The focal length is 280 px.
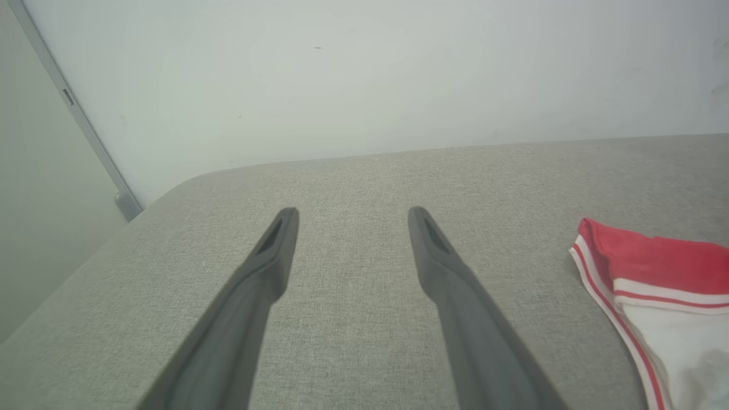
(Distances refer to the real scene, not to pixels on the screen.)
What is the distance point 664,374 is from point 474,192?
0.688 feet

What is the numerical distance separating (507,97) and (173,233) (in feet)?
2.144

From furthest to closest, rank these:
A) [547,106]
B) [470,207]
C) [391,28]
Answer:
[547,106] → [391,28] → [470,207]

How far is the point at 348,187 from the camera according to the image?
0.371 metres

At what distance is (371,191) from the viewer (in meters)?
0.352

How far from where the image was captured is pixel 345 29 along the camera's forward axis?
21.21 inches

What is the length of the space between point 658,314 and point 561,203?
134 millimetres

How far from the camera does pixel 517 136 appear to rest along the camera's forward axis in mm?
635

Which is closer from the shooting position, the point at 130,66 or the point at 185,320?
the point at 185,320

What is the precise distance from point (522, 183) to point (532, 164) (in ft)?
0.211

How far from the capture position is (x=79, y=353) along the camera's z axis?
214 mm

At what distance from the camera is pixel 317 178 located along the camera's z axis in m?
0.414

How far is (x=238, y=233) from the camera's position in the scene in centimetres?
31.6

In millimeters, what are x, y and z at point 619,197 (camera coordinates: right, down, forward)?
(268, 2, 284)

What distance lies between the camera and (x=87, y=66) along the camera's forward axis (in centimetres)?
59.7

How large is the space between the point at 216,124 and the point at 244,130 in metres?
0.070

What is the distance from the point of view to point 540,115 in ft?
1.996

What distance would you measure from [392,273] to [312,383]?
101 millimetres

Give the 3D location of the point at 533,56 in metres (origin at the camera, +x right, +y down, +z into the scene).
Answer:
(0.335, -0.281, 0.546)

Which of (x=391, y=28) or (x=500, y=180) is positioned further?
(x=391, y=28)

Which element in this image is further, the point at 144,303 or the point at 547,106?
the point at 547,106

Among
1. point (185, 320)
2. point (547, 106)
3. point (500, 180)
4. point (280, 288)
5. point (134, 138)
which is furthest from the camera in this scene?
point (134, 138)

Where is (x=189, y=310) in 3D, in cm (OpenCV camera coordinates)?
(-15.3, 9.9, 23.5)
